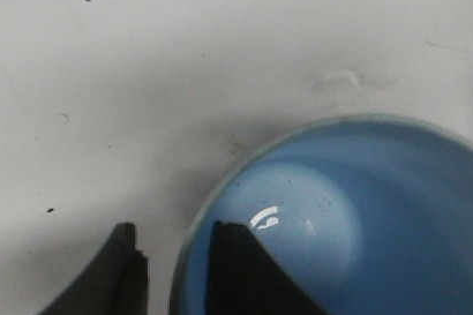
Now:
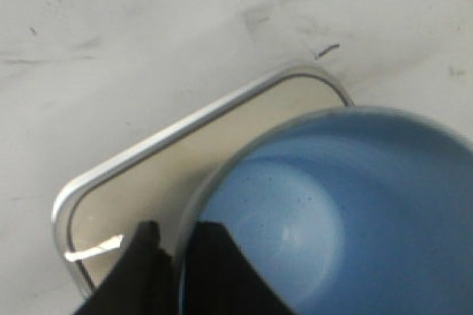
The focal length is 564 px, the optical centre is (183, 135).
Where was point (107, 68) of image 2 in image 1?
out of view
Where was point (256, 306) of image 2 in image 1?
on the gripper
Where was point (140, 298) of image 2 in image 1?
on the gripper
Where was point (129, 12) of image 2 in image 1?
out of view
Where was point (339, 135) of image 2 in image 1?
moved
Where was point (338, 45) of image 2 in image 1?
out of view
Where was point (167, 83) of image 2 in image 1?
out of view
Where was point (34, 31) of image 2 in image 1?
out of view
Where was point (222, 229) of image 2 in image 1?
on the gripper
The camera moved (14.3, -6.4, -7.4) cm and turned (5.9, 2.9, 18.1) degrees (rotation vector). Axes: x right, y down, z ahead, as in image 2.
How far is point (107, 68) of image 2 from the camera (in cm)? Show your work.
Match in image 1: out of view, so can't triangulate
Depth by eye ≈ 28.3 cm
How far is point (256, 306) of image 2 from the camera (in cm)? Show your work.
Match in image 1: it moves with the camera, so can't triangulate
Depth by eye ≈ 8.6 cm
